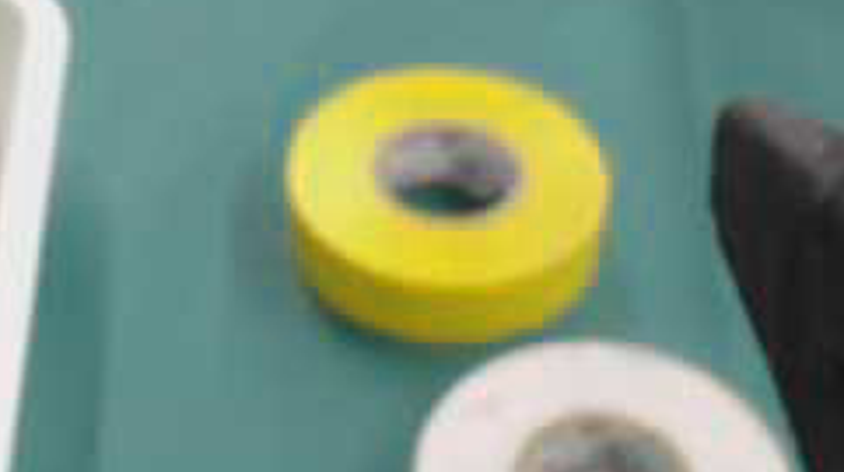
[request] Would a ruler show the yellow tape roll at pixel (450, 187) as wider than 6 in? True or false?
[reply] False.
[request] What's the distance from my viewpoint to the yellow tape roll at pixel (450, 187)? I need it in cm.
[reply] Approx. 54.1 cm.
